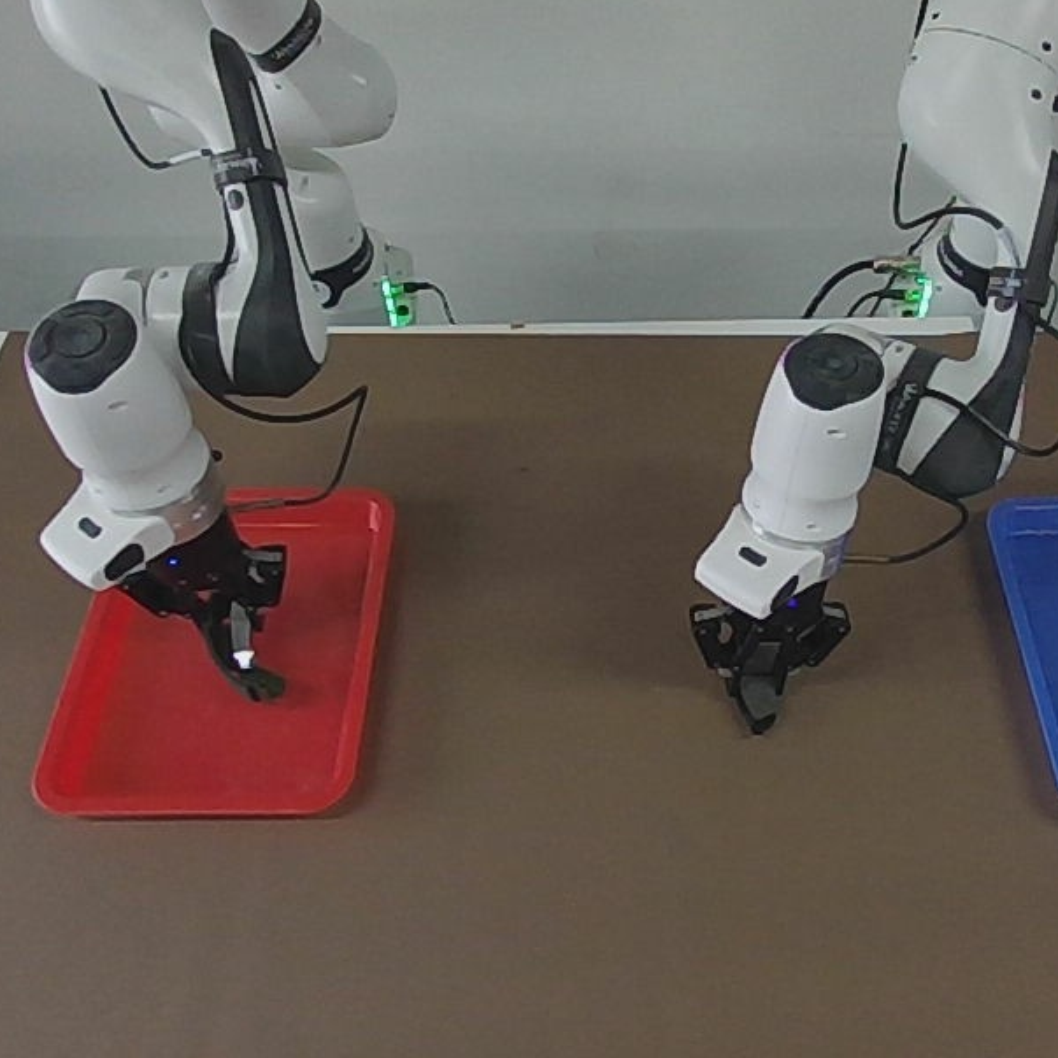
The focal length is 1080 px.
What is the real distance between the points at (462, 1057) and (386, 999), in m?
0.074
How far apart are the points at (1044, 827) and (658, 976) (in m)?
0.349
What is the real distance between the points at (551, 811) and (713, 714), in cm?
16.7
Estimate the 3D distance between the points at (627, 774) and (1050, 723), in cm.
37.2
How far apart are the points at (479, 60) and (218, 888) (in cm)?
126.0
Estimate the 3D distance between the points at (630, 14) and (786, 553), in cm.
112.0
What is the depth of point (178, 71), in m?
0.737
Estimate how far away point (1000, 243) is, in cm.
77.8
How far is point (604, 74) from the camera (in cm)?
165.2
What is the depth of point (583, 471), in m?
1.127
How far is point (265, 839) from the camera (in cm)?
89.2
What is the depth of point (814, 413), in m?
0.720
